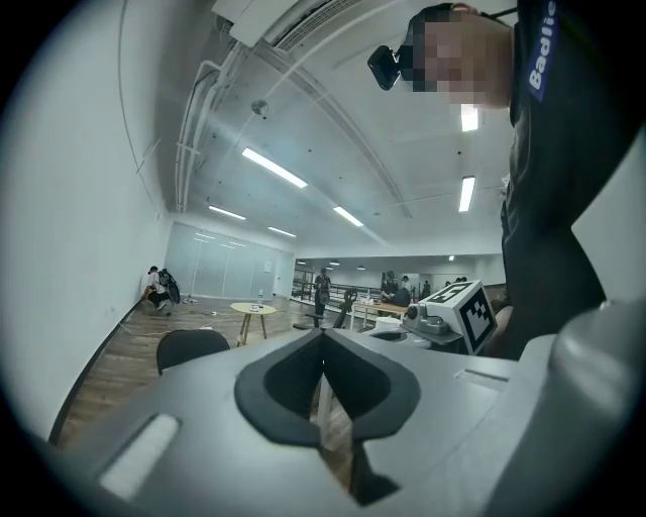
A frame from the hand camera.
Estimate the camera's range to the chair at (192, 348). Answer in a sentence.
From the lens, the chair at (192, 348) is about 24.2 inches away.

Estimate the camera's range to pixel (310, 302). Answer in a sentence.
From the lens, pixel (310, 302) is about 248.6 inches away.

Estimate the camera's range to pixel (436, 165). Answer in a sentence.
From the lens, pixel (436, 165) is about 89.0 inches away.

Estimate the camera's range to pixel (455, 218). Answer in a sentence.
From the lens, pixel (455, 218) is about 136.1 inches away.

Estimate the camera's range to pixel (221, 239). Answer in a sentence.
From the lens, pixel (221, 239) is about 195.4 inches away.

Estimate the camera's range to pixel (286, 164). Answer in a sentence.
From the lens, pixel (286, 164) is about 123.6 inches away.

